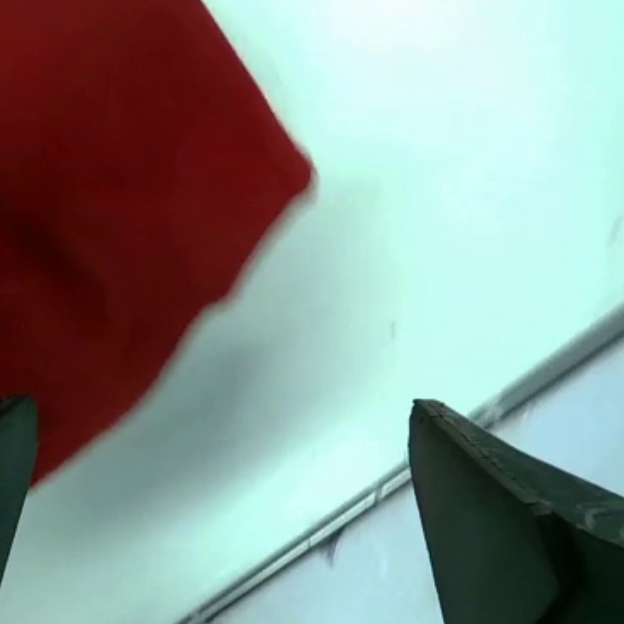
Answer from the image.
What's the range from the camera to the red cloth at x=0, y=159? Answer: About 17.0 cm
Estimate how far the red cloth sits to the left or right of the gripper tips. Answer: Left 5.7 cm
